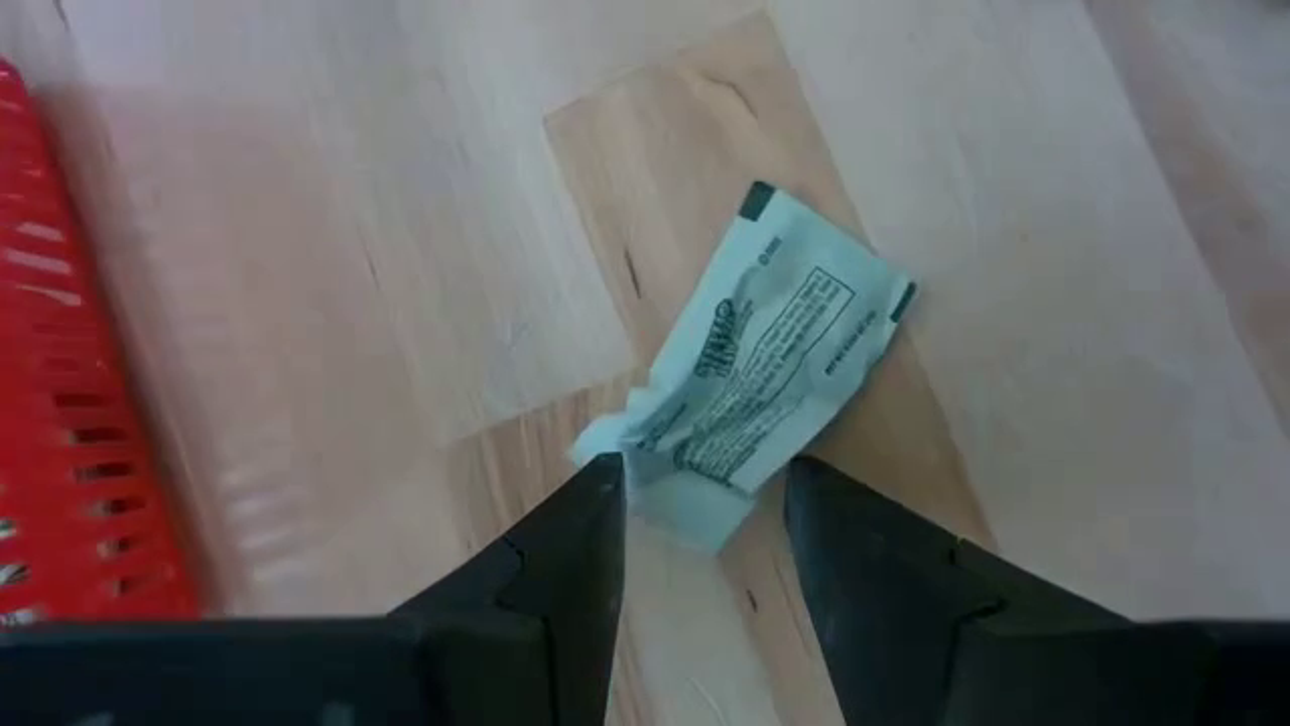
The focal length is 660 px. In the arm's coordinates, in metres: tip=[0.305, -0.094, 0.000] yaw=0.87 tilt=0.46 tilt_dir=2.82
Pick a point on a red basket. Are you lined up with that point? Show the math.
Red basket: pixel (91, 561)
Spot straight below the gripper: (710, 483)
Gap right in the picture ≈ -0.103 m
Gap up in the picture ≈ -0.013 m
Picture right, in the arm's axes = (cos(yaw), sin(yaw)) = (cos(0.87), sin(0.87)) = (0.645, 0.764)
Picture up, in the arm's axes = (-sin(yaw), cos(yaw)) = (-0.764, 0.645)
Move = gap right × picture right + gap up × picture up = -0.103 × (0.645, 0.764) + (-0.013) × (-0.764, 0.645) = (-0.057, -0.087) m
Target = tip + move = (0.305, -0.094) + (-0.057, -0.087) = (0.248, -0.181) m
Distance to move = √((-0.057)² + (-0.087)²) = 0.104 m
Lined up (within 0.02 m)? 0.104 ≥ 0.02, so no
